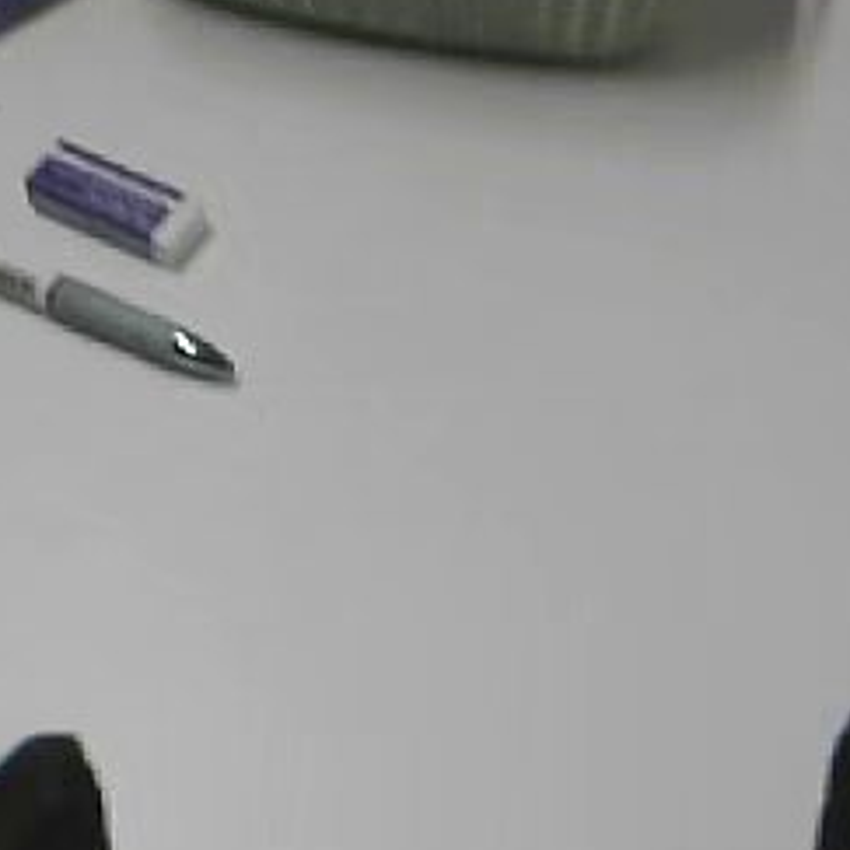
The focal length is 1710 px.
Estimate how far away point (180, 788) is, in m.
0.393
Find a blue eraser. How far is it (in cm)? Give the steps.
Location: (99, 197)
Edges: (36, 170), (200, 239)
Size in the image = √((200 − 36)² + (239 − 170)²) = 178 px
Physical size ≈ 5.1 cm
Distance from the camera = focal length × physical size ÷ size in the image = 1710 × 5.1 ÷ 178 = 49.0 cm
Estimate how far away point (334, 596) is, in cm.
42.3
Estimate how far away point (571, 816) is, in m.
0.391
